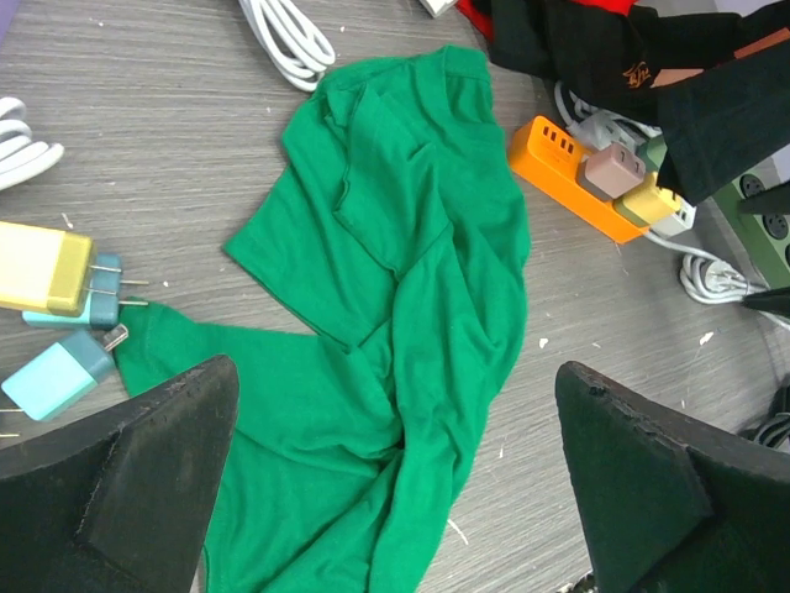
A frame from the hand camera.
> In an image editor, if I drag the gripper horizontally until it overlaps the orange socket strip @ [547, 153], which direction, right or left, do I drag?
Right.
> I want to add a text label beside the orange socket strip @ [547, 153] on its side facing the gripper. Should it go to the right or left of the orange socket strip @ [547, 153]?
Left.
